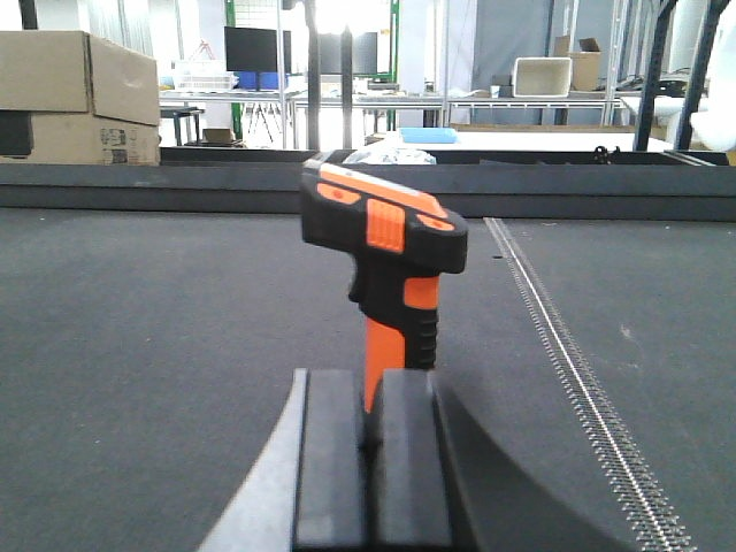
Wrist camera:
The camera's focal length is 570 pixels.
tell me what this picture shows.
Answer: it shows a gripper's dark fingers in front of a black and orange handheld device on a dark surface, with a cluttered workspace behind.
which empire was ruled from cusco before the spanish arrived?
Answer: the inca empire
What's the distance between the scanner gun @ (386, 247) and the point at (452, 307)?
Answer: ~11.8 inches
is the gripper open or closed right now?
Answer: it looks almost closed, with just a thin gap between the fingers.
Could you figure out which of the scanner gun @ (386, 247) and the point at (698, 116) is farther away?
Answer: The point at (698, 116)
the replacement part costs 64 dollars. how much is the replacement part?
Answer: the replacement part costs 64 dollars.
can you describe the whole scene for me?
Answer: a black and orange handheld device with a ridged grip stands upright on a dark surface, right by the gripper's fingers. there are cardboard boxes at the left, and a seam runs along the surface on the right. further back is a bright room with shelves, screens and assorted containers.
